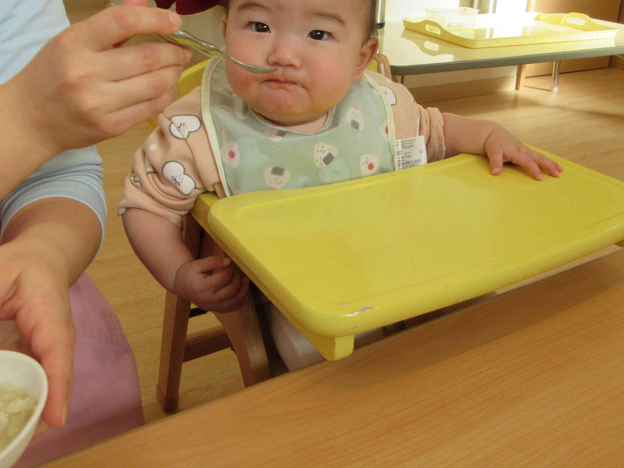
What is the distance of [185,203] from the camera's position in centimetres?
73

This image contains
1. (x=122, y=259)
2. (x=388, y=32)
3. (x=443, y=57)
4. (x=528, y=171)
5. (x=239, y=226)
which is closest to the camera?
(x=239, y=226)

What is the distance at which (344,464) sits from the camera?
0.42 m

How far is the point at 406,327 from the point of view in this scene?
83 centimetres

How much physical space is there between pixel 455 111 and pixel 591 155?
28.4 inches

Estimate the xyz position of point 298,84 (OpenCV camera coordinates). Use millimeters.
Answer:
(-16, -190, 738)

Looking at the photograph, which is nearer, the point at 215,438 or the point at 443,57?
the point at 215,438

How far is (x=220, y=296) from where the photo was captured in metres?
0.69

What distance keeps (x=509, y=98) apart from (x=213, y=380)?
7.91ft

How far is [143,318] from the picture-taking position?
1.40 m

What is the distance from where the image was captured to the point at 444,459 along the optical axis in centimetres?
42

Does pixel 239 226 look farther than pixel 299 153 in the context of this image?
No

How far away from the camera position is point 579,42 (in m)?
2.32

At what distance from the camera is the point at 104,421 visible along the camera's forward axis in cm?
64

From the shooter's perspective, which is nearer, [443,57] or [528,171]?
[528,171]

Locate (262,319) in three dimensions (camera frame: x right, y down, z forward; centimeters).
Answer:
(-7, 12, 84)

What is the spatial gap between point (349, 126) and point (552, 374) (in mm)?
452

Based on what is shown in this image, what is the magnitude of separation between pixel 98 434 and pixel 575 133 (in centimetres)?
242

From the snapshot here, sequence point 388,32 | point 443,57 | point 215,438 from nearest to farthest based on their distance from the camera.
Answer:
1. point 215,438
2. point 443,57
3. point 388,32

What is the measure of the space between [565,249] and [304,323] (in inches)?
10.0

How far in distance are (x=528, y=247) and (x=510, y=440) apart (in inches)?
7.0

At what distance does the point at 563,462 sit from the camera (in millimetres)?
410

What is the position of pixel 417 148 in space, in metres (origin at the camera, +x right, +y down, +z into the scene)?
(0.16, -0.13, 0.87)
